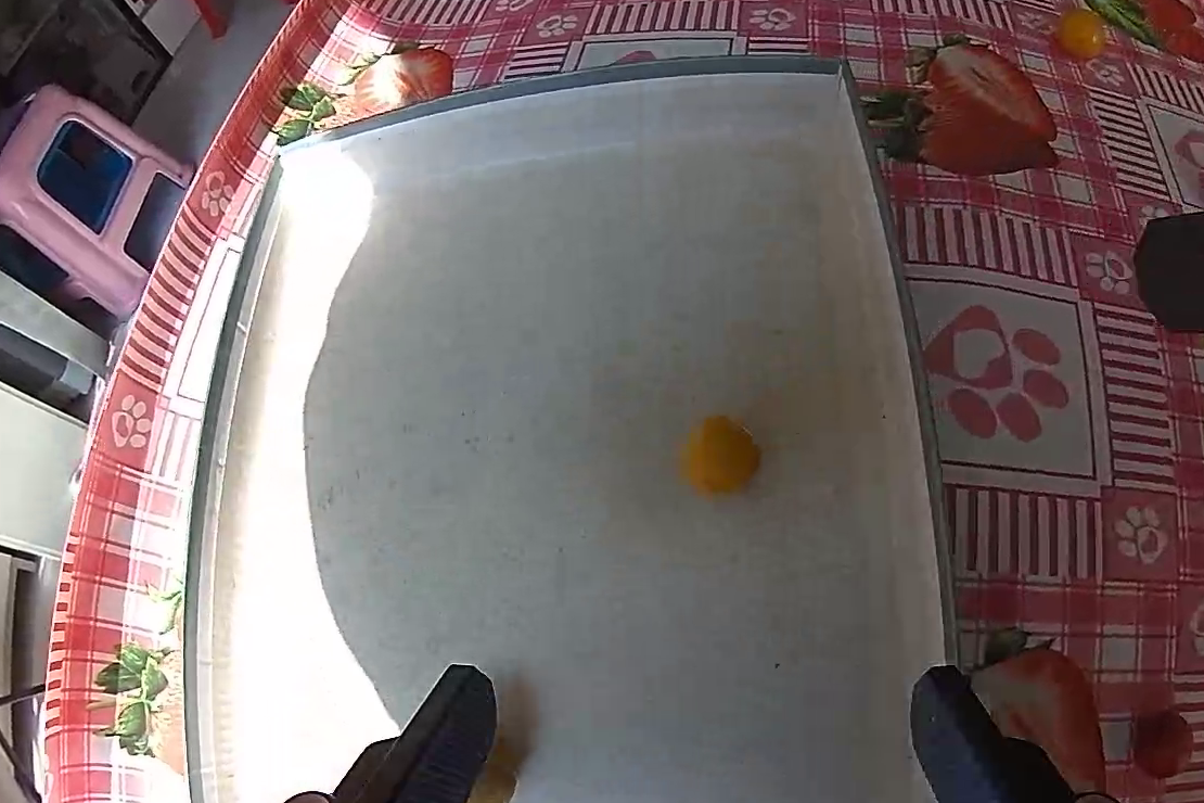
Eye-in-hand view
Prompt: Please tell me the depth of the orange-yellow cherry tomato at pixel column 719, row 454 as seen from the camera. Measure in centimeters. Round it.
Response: Estimated at 17 cm.

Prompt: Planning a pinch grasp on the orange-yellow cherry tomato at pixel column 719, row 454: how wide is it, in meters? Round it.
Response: Around 0.02 m, I'd say.

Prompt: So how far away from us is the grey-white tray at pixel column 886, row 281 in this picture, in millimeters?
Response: Around 174 mm.

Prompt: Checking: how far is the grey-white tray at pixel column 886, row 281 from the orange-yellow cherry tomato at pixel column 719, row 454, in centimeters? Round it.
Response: Looks like 7 cm.

